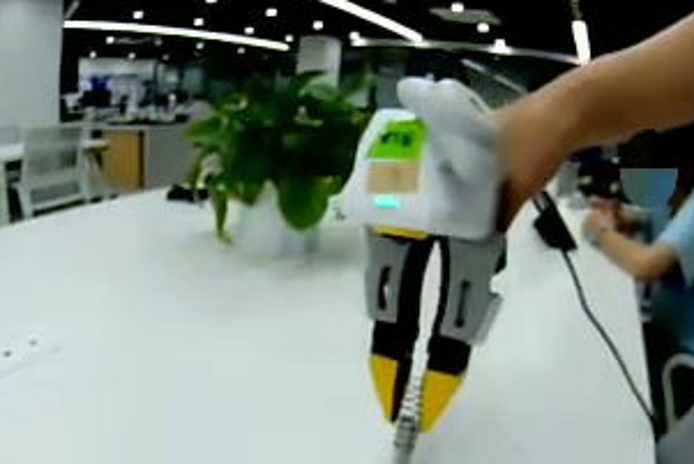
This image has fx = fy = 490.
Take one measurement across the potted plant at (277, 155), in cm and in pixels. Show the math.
Physical size ~ 26.9 cm
Opposite edges: (277, 84), (277, 252)
Size in pixels = 252 - 84 = 168 px
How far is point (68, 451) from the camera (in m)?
0.325
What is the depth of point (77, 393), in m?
0.396
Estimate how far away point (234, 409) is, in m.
0.405
